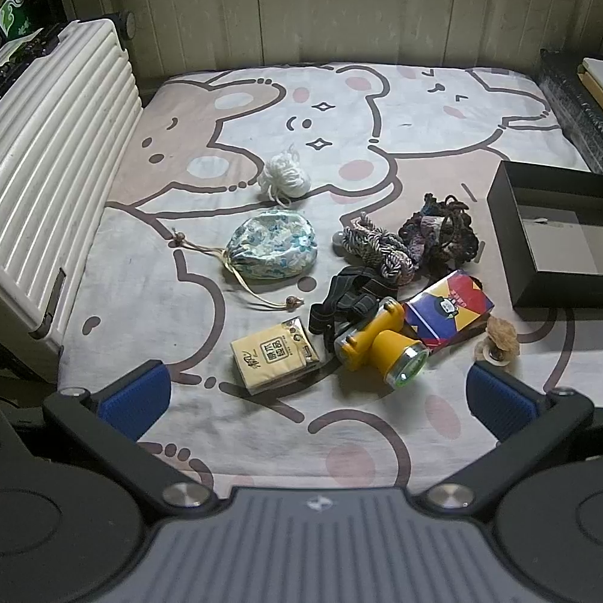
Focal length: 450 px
### If the arm's fingers were set just wide enough for the black box at (575, 243), would they be too wide for the white yarn ball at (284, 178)?
yes

### Which way must the camera pan, right or left, for the black box at (575, 243) to leave the frame without ever passing the middle?
left

### If a short strip of tape had to go all the way around its width, which is it less likely to reach around, the white yarn ball or the black box at (575, 243)?
the black box

